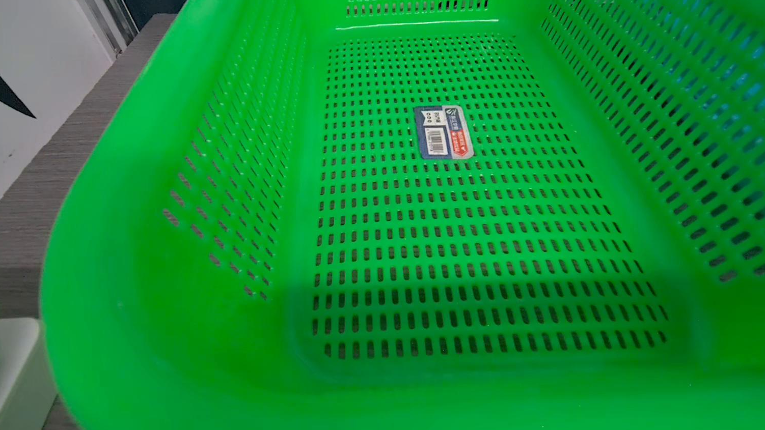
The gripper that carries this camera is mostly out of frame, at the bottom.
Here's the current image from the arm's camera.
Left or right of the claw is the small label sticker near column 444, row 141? right
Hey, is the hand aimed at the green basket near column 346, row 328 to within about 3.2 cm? yep
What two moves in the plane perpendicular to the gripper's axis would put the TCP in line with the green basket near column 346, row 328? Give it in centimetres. left: 0.3 cm, down: 2.0 cm
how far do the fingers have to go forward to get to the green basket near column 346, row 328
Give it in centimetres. about 5.5 cm
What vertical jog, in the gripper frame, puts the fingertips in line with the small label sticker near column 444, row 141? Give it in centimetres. up: 3.2 cm
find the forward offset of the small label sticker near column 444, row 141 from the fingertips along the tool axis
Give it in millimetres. about 164 mm
